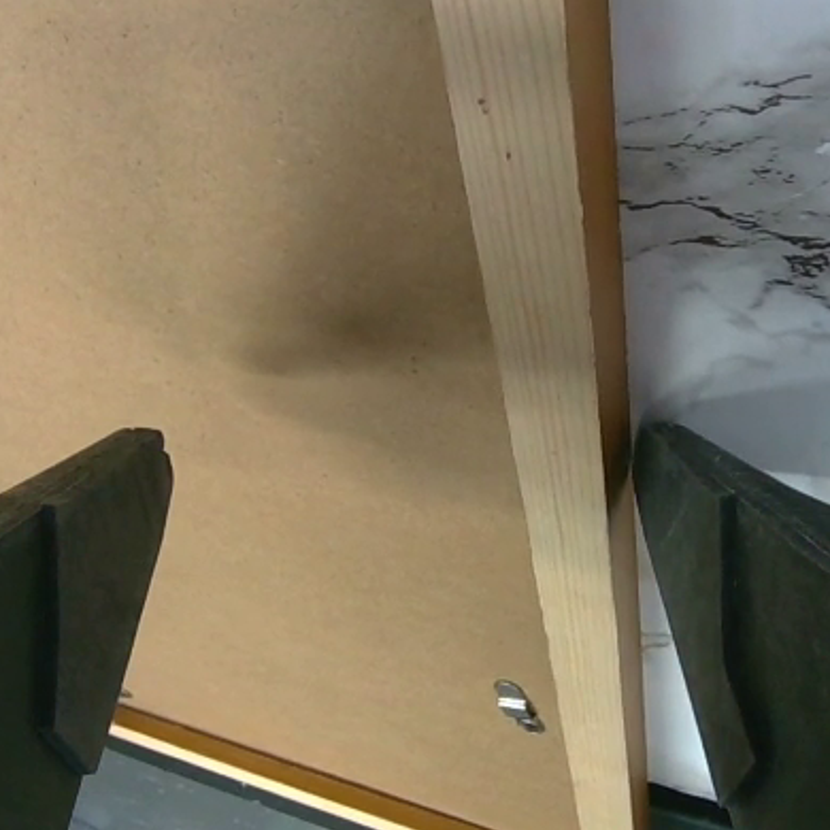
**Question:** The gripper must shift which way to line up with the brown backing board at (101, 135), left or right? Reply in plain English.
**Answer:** Should be left.

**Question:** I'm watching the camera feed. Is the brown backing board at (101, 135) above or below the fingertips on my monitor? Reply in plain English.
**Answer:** The brown backing board at (101, 135) appears above the fingertips in the photo.

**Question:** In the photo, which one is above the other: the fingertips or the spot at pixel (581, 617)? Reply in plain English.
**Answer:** In the photo, the fingertips are above the spot at pixel (581, 617).

